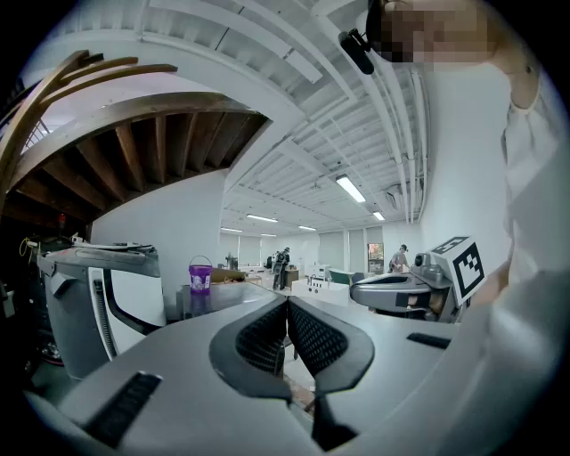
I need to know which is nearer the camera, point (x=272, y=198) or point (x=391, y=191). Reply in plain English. I'd say point (x=391, y=191).
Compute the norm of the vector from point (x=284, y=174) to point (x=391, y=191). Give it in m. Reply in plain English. It comes to 2.34 m.
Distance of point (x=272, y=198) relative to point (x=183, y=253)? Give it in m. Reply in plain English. About 2.44 m, straight-line.
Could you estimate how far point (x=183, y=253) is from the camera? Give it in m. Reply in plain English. Estimated at 1.58 m.
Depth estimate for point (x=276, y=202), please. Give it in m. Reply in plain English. 3.59 m from the camera.
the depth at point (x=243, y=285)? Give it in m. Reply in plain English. Looks like 1.08 m.
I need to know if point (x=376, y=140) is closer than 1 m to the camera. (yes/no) No.
